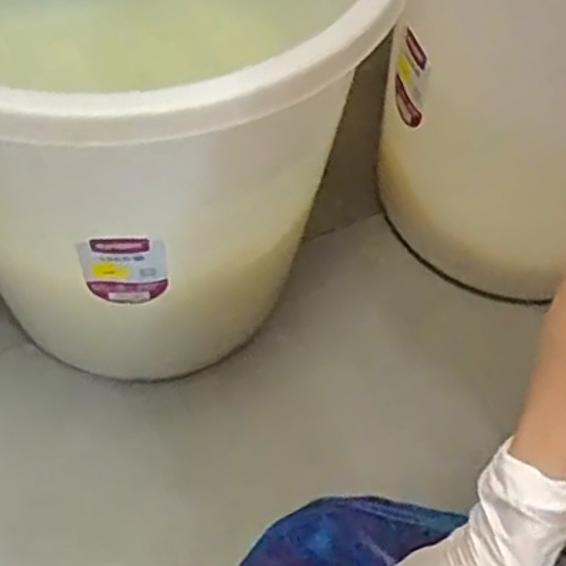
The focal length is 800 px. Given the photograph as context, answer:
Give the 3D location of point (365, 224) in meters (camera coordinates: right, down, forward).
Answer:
(0.104, -0.075, 1.023)

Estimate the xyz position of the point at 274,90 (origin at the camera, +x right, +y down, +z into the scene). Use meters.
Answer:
(-0.005, -0.117, 0.480)

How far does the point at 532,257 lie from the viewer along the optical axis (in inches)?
33.84

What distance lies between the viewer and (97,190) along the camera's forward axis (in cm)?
59.4

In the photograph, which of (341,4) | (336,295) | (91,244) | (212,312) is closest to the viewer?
(91,244)

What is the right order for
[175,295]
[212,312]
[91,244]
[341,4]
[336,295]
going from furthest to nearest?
[336,295] → [341,4] → [212,312] → [175,295] → [91,244]

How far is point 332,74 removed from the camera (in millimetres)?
506

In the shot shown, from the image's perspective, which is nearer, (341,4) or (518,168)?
(518,168)

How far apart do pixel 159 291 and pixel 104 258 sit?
0.244ft

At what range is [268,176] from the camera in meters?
0.652

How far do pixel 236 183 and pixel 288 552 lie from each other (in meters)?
0.297

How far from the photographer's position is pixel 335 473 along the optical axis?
0.832 meters

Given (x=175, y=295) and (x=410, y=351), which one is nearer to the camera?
(x=175, y=295)

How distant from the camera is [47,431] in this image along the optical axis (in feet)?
2.761

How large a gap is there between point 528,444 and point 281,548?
0.319 meters

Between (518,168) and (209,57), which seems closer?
(518,168)

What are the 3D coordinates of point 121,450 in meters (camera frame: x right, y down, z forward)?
(-0.167, 0.171, 0.834)

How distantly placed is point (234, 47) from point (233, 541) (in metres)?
0.512

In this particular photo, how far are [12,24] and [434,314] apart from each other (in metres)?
0.569

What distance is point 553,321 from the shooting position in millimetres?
380

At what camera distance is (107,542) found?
2.582 feet

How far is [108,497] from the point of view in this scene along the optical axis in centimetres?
80.7

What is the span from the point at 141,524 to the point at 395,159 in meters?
0.479
